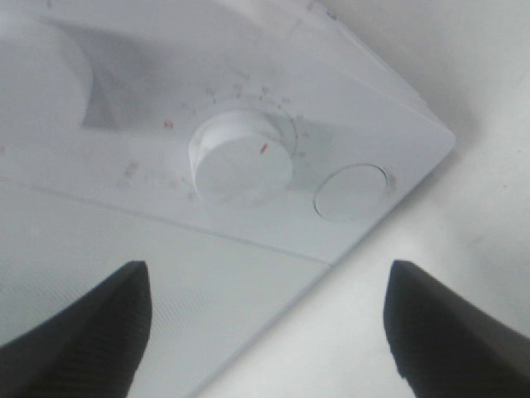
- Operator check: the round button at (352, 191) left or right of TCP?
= right
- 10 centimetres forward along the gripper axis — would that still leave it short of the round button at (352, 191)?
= no
